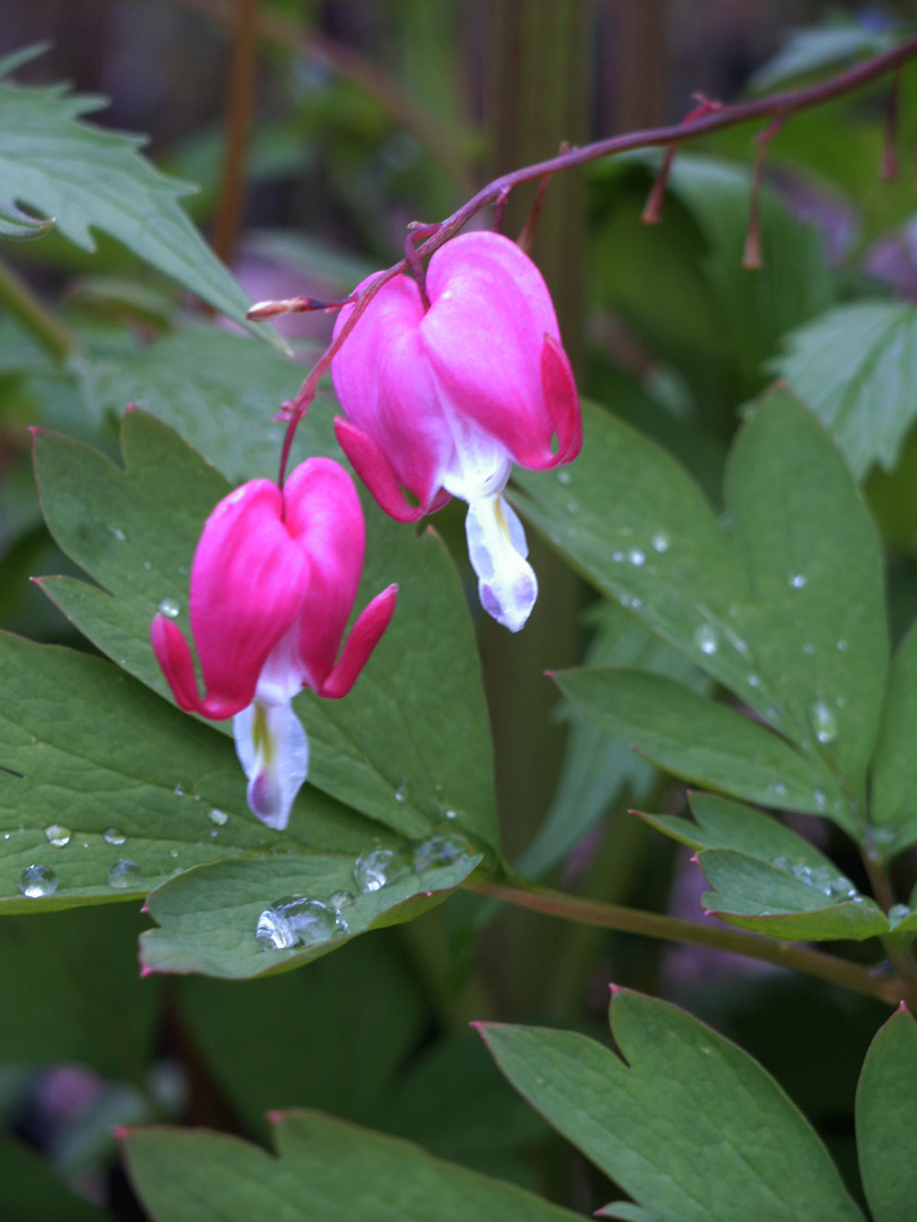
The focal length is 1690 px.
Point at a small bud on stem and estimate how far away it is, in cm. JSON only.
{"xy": [754, 205], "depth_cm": 15.9}
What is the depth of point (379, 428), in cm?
11.9
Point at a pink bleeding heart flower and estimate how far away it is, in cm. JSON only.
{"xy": [460, 401], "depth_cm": 11.6}
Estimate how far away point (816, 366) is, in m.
0.191
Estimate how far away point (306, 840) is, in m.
0.133
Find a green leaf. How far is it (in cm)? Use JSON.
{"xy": [399, 687], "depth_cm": 14.0}
